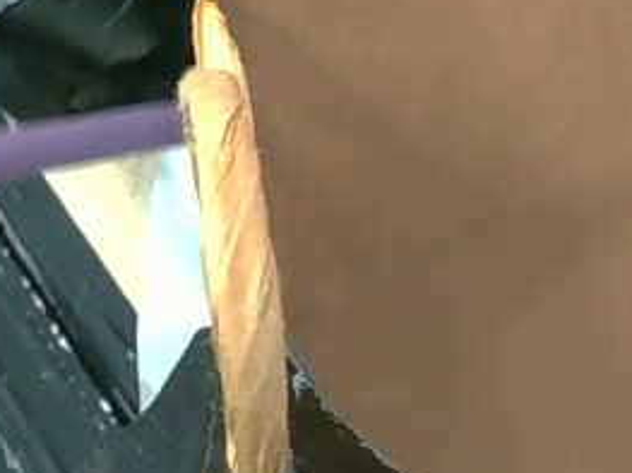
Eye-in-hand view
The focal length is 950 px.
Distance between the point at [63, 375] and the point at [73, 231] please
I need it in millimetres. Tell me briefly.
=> Taking depth into account, the point at [63, 375] and the point at [73, 231] are 77 millimetres apart.
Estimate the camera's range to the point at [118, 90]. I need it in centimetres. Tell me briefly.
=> The point at [118, 90] has a depth from the camera of 23.7 centimetres.
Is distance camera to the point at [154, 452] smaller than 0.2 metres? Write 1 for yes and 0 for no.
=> 1
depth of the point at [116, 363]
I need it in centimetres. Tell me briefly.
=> The depth of the point at [116, 363] is 48.8 centimetres.
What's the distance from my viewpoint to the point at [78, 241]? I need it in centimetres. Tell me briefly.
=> From where the picture was taken, the point at [78, 241] is about 49.9 centimetres away.
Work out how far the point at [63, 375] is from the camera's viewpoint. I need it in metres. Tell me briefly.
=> The point at [63, 375] lies at roughly 0.493 metres from the camera.
